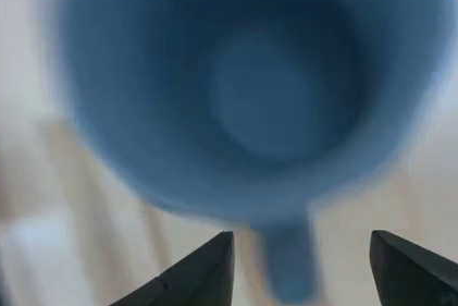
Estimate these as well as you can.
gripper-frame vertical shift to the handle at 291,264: 1.6 in down.
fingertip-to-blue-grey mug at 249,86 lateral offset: 0.8 in to the left.
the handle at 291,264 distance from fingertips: 2.6 in.
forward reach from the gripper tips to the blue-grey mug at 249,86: 3.0 in.
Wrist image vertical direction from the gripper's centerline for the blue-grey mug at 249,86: Up.
